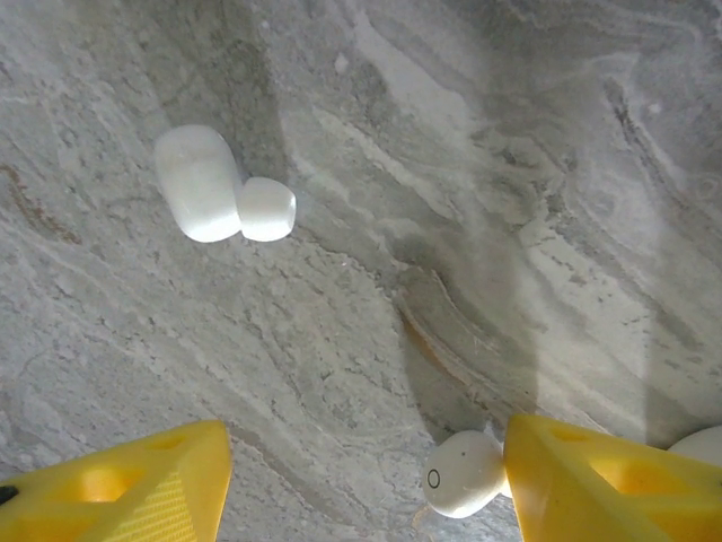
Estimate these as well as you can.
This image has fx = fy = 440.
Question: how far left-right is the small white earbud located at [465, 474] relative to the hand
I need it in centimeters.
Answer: Right: 2.1 centimeters.

